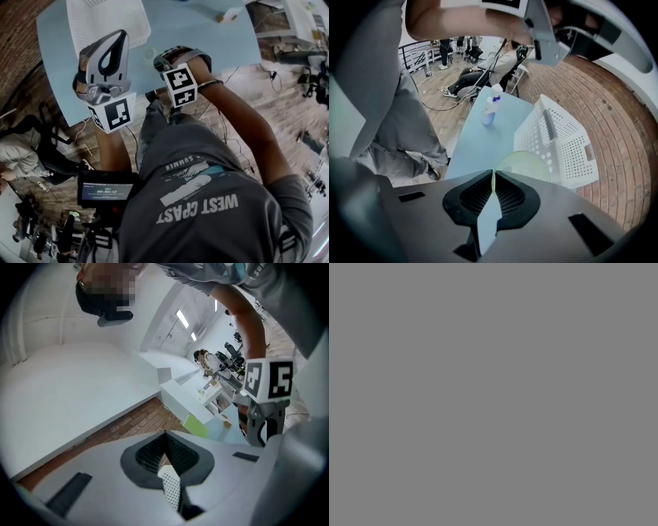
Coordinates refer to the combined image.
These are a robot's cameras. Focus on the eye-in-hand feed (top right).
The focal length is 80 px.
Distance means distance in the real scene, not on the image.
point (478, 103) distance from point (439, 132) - 31.7 inches.
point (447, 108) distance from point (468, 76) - 22.5 inches.
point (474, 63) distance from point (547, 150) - 128.7 inches.
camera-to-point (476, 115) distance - 14.6 inches.
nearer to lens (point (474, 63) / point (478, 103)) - Point (478, 103).
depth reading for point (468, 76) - 36.2 inches.
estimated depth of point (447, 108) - 42.3 inches.
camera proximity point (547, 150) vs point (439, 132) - Point (547, 150).
